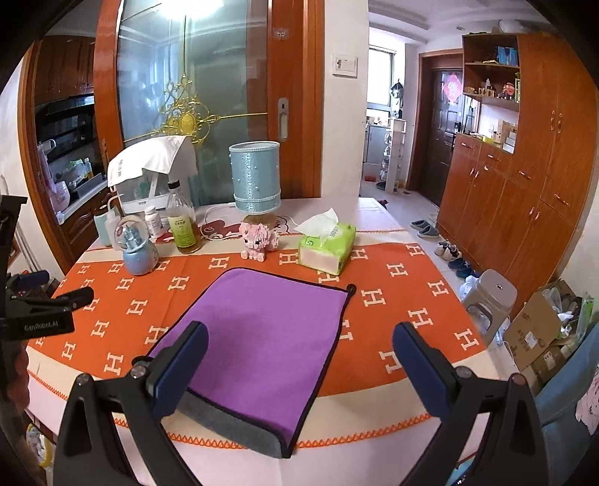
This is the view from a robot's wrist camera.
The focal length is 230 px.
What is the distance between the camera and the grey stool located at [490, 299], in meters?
About 0.87 m
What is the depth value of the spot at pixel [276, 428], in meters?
About 0.25 m
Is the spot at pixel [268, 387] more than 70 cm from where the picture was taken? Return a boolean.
False
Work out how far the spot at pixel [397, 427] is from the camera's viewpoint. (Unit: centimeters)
About 24 cm
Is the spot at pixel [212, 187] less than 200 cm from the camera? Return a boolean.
True
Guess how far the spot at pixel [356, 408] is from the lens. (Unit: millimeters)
About 274 mm
